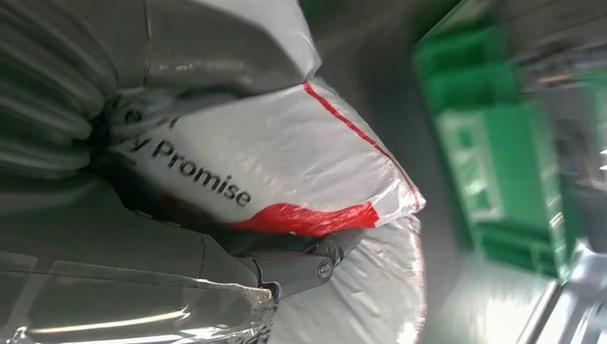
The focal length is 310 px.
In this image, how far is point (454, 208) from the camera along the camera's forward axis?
278 millimetres
